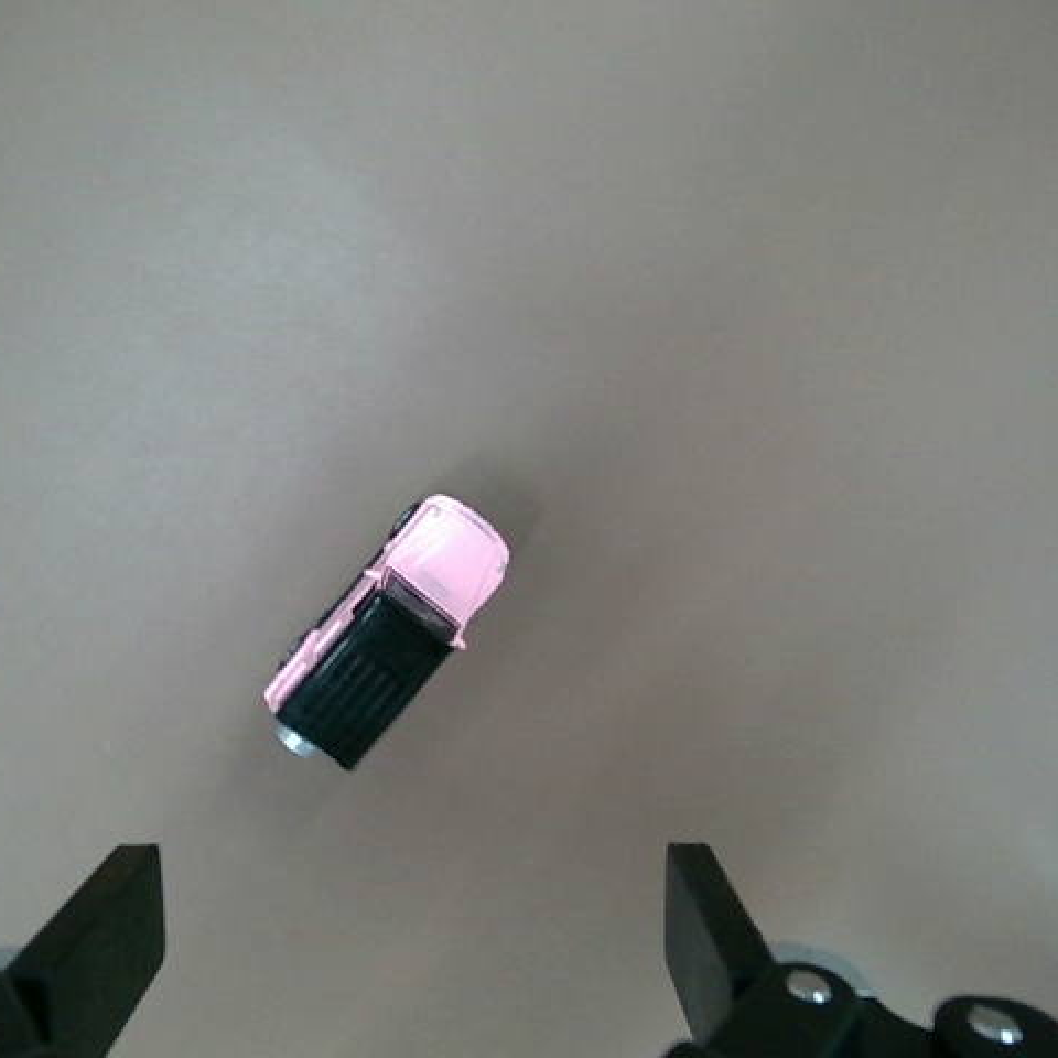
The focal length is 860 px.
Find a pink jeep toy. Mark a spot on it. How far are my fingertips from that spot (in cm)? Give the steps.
Where the fingertips would meet: pixel (416, 861), depth: about 16.4 cm
Pink jeep toy: pixel (347, 677), depth: about 36.0 cm
Forward = object depth - fingertip depth = 36.0 - 16.4 = 19.6 cm
Right of the fingertips: about -4.1 cm
Down from the fingertips: about -0.4 cm
Straight-line distance = sqrt(forward^2 + right^2 + down^2) = sqrt(19.6^2 + (-4.1)^2 + (-0.4)^2) = 20.0 cm
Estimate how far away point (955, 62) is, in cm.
42.1
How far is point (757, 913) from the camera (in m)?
0.46
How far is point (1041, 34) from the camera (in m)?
0.43
